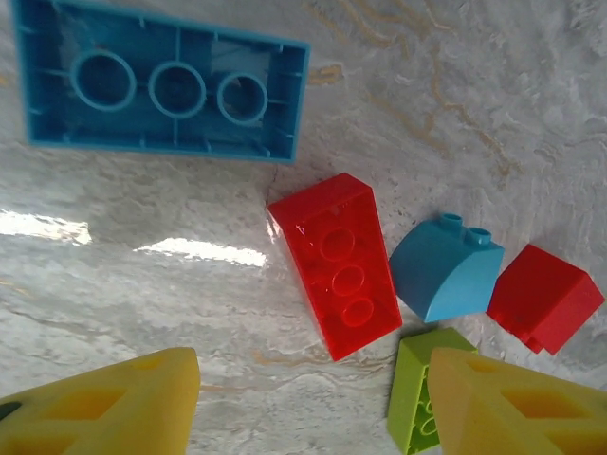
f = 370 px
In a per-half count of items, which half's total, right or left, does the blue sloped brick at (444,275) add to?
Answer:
Right
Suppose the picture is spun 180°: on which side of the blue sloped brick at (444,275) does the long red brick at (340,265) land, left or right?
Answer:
Right
